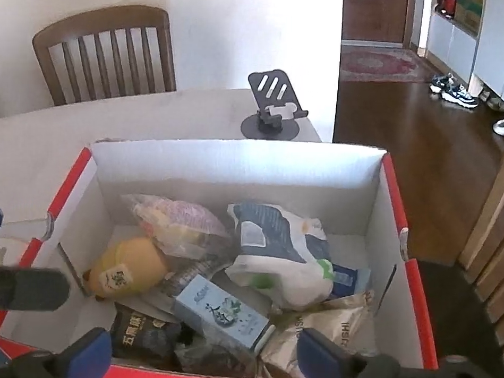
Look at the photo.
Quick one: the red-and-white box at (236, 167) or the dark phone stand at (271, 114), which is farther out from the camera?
dark phone stand
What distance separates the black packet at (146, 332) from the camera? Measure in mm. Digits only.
303
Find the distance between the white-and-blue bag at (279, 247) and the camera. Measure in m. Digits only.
0.304
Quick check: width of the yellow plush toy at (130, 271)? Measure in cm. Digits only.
4.8
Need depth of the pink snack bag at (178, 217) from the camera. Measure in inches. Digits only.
13.1
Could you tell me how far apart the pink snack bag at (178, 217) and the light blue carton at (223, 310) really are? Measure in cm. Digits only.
8.7
